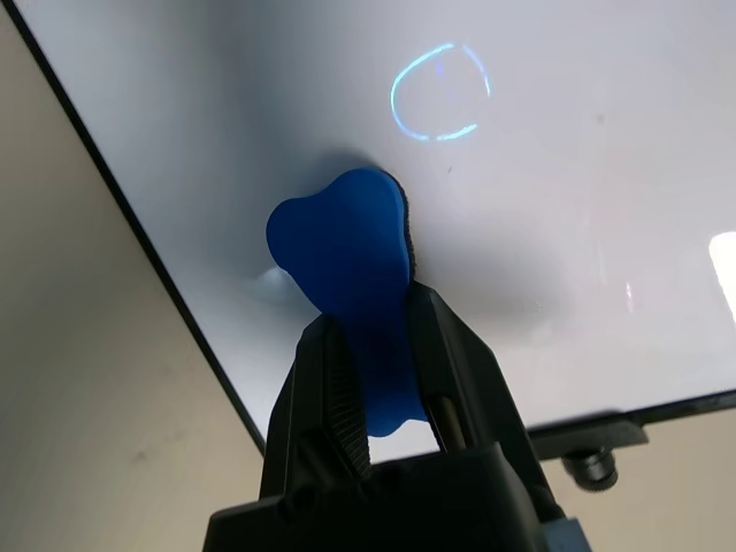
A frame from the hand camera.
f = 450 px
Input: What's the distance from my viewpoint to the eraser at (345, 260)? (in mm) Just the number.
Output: 125
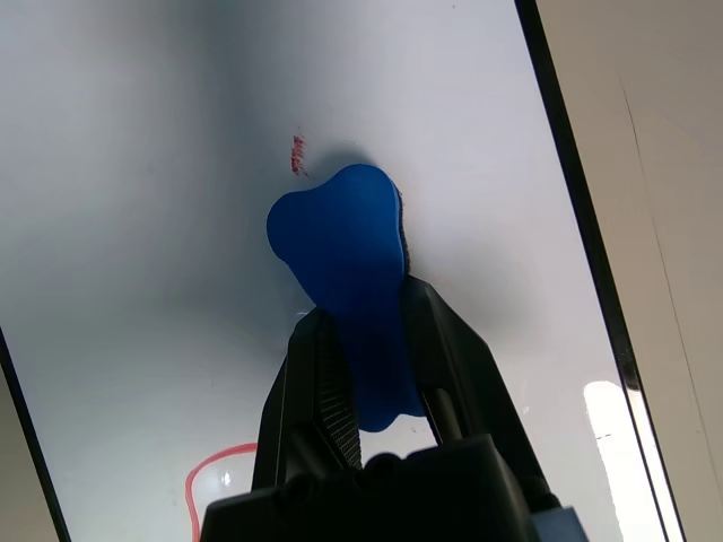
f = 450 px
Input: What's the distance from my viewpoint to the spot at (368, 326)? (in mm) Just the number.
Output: 131
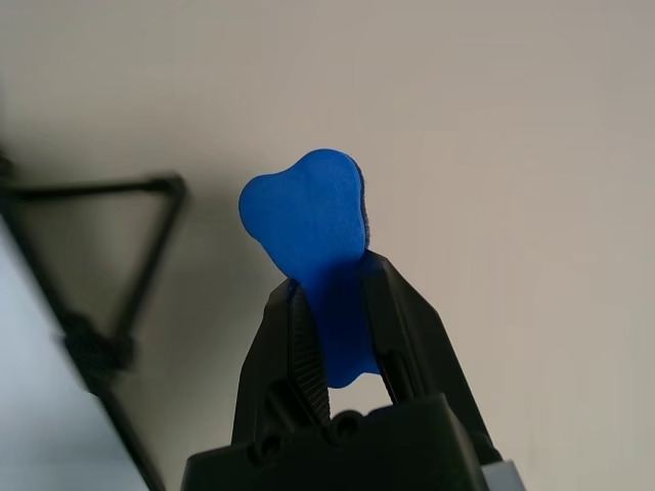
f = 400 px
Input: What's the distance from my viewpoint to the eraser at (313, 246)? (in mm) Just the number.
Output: 121
